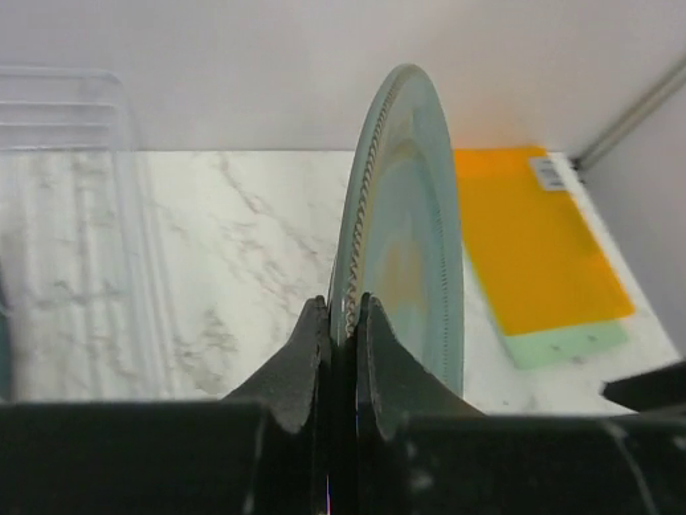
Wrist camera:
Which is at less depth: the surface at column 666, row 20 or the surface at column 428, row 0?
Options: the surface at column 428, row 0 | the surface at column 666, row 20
the surface at column 428, row 0
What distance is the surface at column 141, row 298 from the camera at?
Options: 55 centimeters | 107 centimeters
55 centimeters
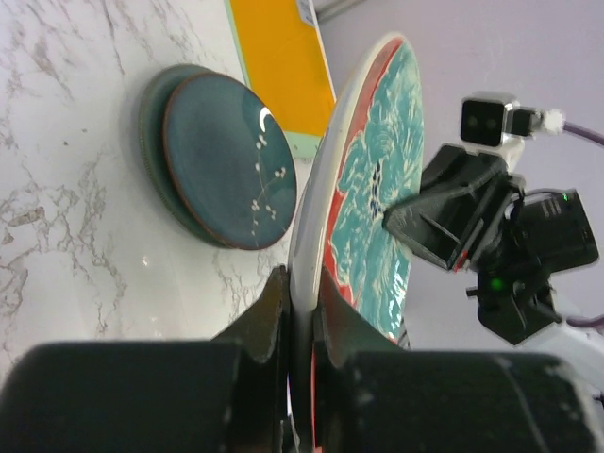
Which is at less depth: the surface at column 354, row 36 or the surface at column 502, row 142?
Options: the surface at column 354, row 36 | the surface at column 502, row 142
the surface at column 502, row 142
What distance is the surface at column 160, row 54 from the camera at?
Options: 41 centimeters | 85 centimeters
41 centimeters
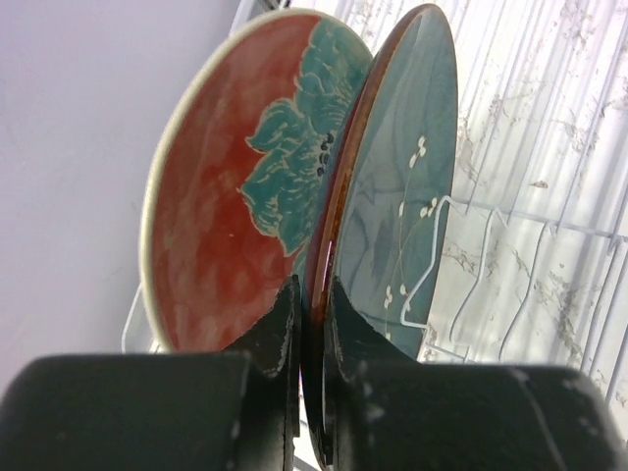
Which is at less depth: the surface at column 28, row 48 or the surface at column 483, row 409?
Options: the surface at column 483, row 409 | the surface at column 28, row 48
the surface at column 483, row 409
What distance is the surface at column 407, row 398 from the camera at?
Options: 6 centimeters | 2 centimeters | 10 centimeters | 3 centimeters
3 centimeters
